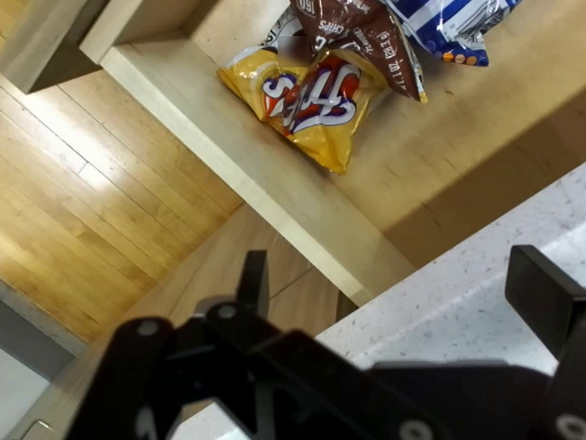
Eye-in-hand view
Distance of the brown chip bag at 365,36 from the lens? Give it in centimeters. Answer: Around 25.3 cm.
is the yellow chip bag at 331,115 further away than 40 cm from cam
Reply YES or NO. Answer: NO.
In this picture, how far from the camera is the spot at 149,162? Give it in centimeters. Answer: Around 121.5 cm.
